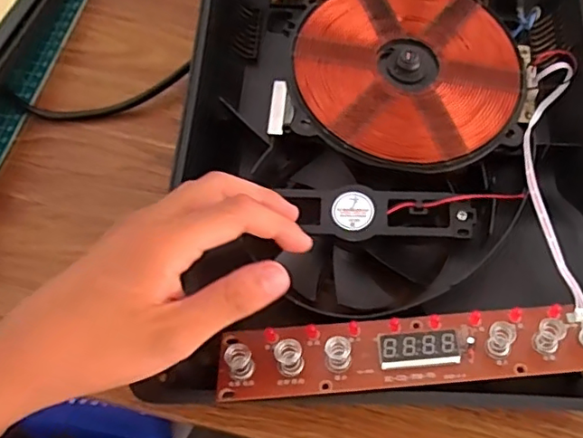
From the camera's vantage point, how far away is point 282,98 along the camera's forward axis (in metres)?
0.396

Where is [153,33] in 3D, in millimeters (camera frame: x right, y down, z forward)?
(-108, -149, 488)

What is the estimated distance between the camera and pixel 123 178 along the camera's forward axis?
0.425 m

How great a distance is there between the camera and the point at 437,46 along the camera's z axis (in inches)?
15.19

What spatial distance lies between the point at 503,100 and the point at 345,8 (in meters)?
0.126

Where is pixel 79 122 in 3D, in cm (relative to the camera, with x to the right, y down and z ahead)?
(-15.2, -7.0, 45.2)

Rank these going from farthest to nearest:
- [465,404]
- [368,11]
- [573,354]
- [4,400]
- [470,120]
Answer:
1. [368,11]
2. [470,120]
3. [465,404]
4. [573,354]
5. [4,400]

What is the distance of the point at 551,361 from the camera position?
0.277m

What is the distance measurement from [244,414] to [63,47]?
0.316 metres

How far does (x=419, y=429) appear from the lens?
323 millimetres

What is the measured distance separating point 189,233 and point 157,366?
0.205 feet

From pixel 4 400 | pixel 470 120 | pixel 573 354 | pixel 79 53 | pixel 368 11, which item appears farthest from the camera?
pixel 79 53

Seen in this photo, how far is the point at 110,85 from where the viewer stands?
0.450 meters

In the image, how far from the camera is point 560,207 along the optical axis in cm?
36.4

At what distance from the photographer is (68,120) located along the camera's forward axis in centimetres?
45.3

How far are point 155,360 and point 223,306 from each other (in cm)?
3.9

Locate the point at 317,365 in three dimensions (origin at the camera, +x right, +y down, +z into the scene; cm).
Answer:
(1.5, 7.6, 29.5)

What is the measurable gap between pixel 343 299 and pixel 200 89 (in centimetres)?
16.5

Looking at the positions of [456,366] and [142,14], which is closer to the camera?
[456,366]

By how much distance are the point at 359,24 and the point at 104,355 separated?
26.8 centimetres

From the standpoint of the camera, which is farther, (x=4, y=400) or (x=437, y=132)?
(x=437, y=132)

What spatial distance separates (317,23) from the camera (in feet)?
1.295
